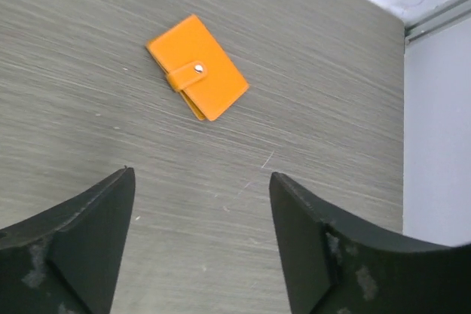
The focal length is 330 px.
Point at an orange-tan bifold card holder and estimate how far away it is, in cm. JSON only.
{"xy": [204, 76], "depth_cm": 35.6}
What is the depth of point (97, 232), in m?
0.095
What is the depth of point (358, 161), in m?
0.456
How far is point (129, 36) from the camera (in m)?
0.352
